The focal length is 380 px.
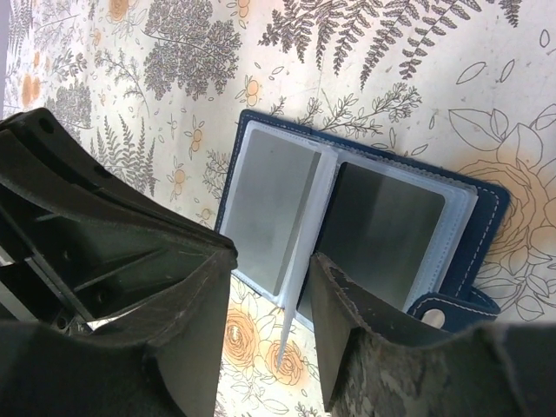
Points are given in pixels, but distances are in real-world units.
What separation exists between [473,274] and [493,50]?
0.092m

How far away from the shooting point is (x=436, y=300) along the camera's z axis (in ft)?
0.494

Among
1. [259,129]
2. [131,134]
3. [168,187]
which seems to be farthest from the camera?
[131,134]

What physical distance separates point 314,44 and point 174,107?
134 mm

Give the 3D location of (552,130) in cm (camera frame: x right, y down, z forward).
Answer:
(10.2, -2.9, 14.1)

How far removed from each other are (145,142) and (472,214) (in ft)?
0.870

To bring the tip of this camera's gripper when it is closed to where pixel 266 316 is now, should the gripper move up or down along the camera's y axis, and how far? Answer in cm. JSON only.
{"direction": "down", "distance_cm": 4.8}

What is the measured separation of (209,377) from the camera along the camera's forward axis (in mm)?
101

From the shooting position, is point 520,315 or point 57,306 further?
point 57,306

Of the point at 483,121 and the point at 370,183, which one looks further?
the point at 370,183

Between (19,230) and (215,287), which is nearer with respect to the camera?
(215,287)

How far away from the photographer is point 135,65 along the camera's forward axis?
33.6 centimetres

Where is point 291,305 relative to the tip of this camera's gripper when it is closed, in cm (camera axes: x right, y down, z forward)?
(1.1, 3.4, 6.1)

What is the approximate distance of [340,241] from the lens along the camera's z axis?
188 mm

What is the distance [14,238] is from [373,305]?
0.509 ft

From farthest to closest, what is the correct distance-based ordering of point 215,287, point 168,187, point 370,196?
point 168,187, point 370,196, point 215,287

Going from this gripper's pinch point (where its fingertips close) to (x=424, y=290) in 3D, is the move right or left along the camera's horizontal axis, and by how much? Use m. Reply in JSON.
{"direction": "right", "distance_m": 0.066}

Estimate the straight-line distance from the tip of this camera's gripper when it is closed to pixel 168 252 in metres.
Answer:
0.064

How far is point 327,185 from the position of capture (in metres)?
0.192

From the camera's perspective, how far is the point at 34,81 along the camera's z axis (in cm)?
51.1

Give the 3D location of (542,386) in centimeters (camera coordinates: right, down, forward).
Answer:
(2.1, 1.4, 3.0)

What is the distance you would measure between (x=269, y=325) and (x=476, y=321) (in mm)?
123

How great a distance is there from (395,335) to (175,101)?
0.891 ft

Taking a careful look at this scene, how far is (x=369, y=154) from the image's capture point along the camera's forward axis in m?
0.185

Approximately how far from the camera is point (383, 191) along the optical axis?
17.3cm

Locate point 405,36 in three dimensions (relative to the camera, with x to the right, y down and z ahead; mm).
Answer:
(60, -80, 177)

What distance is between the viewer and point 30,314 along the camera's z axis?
172 mm
